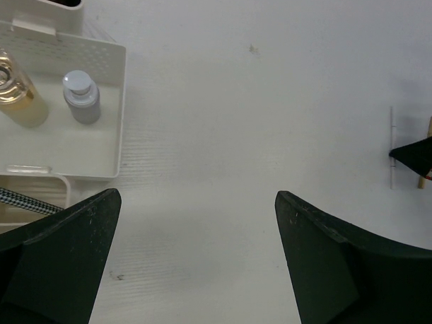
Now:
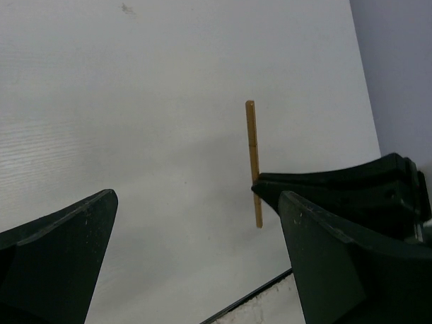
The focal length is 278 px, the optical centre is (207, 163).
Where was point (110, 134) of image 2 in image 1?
[224, 159]
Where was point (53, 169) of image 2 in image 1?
[175, 183]
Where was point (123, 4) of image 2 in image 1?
[251, 45]
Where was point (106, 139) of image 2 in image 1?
[220, 163]
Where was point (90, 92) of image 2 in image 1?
[213, 120]
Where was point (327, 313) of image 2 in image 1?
on the gripper
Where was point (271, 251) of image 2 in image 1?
hidden
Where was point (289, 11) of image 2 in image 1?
[410, 53]
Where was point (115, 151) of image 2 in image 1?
[226, 174]
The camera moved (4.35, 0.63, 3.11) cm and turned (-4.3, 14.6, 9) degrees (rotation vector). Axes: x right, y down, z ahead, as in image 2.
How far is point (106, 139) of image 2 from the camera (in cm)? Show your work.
Same point in image 1: (220, 163)
Lens distortion: small
Without the rotation = (220, 163) rotated by (4.3, -14.6, -9) degrees = (147, 145)
Parallax in x = 147 − 106 = 41 px
Pixels from centre = 147 − 207 = -60 px
Depth = (focal length × move right − pixels from centre × move ahead) / parallax = (278 × 4.35 − (-60) × 3.11) / 41 = (1209.3 − (-186.6)) / 41 = 1395.9 / 41 = 34.0 cm
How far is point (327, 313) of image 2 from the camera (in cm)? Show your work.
Same point in image 1: it moves with the camera, so can't triangulate
Estimated depth ≈ 9.0 cm
